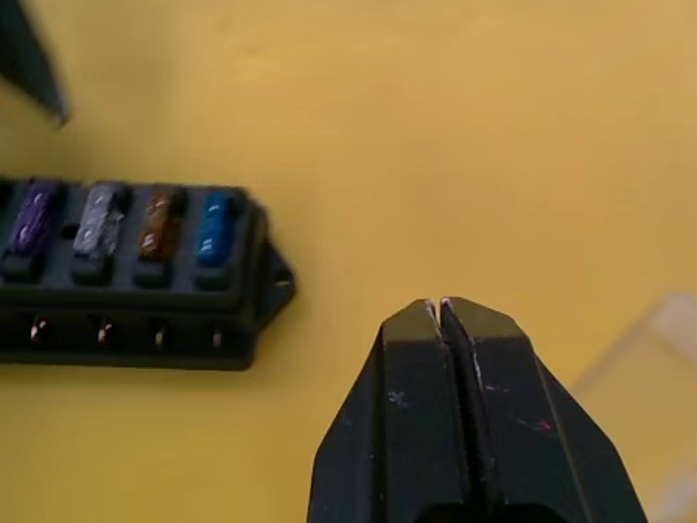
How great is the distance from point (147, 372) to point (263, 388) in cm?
3.2

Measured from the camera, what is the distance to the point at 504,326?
3.10 inches

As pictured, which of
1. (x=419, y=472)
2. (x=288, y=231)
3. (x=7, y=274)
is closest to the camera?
(x=419, y=472)

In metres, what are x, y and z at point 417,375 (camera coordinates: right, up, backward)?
(0.008, -0.013, -0.069)

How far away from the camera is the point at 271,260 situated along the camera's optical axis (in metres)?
0.172

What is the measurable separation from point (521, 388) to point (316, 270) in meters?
0.116

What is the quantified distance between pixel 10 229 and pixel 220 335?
0.061 meters

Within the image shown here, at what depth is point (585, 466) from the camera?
0.062 metres

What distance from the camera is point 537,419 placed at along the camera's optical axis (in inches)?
2.49

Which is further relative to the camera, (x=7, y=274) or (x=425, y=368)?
(x=7, y=274)

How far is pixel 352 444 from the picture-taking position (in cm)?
6.5

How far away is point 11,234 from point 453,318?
0.399 feet

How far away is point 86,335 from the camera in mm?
161

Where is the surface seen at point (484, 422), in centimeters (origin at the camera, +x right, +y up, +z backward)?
(1.4, -1.7, -6.3)

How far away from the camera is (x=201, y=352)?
16.1cm

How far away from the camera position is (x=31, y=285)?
0.498 ft

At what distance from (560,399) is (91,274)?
0.119 meters

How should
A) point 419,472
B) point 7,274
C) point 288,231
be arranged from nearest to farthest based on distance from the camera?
point 419,472
point 7,274
point 288,231

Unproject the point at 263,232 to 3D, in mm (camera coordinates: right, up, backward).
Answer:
(-23, 8, -171)

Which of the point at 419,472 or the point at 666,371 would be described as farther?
the point at 666,371

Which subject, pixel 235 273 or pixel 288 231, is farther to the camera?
pixel 288 231

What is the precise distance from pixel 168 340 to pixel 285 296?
0.032 metres

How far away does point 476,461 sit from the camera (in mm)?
60
